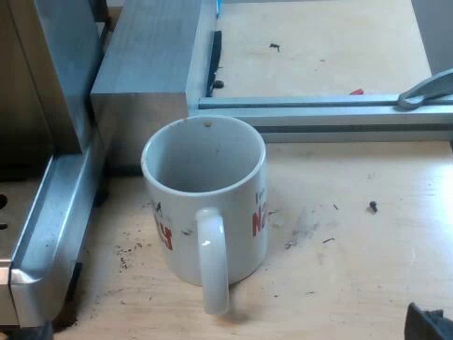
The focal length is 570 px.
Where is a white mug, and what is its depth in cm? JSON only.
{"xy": [205, 200], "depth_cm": 35.4}
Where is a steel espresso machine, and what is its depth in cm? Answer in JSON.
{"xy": [39, 246], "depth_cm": 38.6}
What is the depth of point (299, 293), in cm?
41.1
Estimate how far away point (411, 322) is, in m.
0.107
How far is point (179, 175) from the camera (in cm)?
42.4
